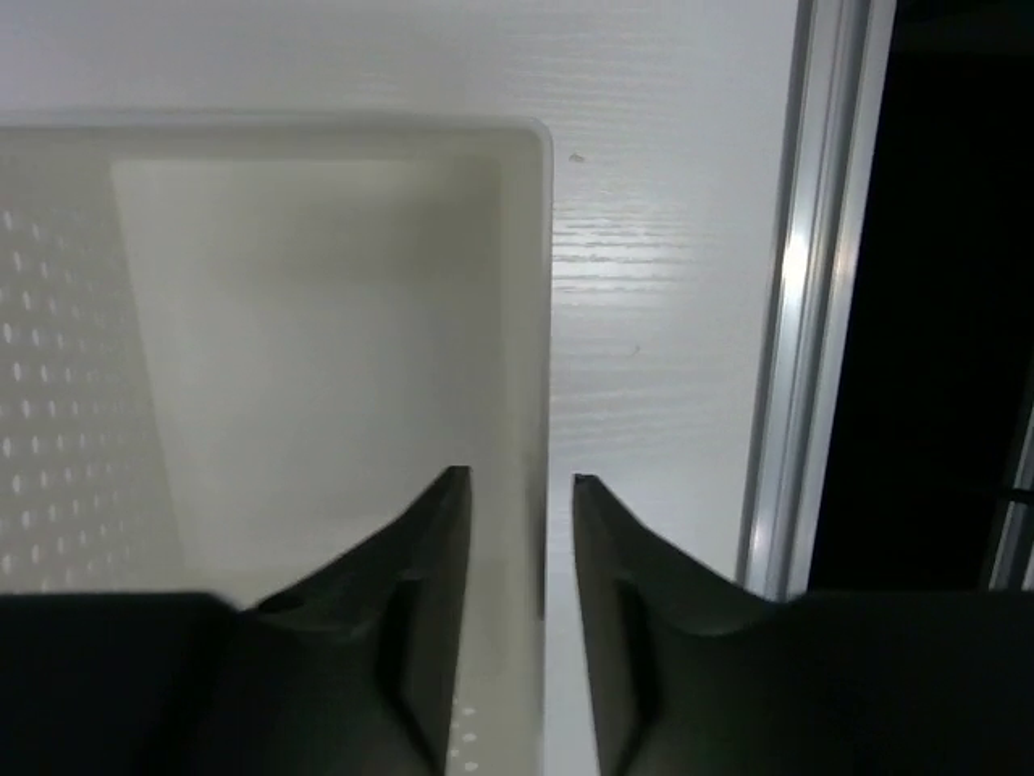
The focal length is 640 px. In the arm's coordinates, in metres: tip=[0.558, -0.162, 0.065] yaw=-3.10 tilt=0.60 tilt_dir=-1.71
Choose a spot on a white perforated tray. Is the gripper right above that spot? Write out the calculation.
White perforated tray: at (270, 319)
Spot straight below the gripper: (492, 401)
Gap right in the picture: about -0.072 m
Gap up in the picture: about 0.031 m
Picture right, in the arm's axes = (cos(yaw), sin(yaw)) = (cos(-3.10), sin(-3.10)) = (-0.999, -0.042)
Picture up, in the arm's axes = (-sin(yaw), cos(yaw)) = (0.042, -0.999)
Move = gap right * picture right + gap up * picture up = -0.072 * (-0.999, -0.042) + 0.031 * (0.042, -0.999) = (0.073, -0.028) m
Target = tip + move = (0.558, -0.162) + (0.073, -0.028) = (0.631, -0.190) m
Distance to move = sqrt(0.073^2 + (-0.028)^2) = 0.078 m
Lined up (within 0.02 m)? 0.078 >= 0.02, so no
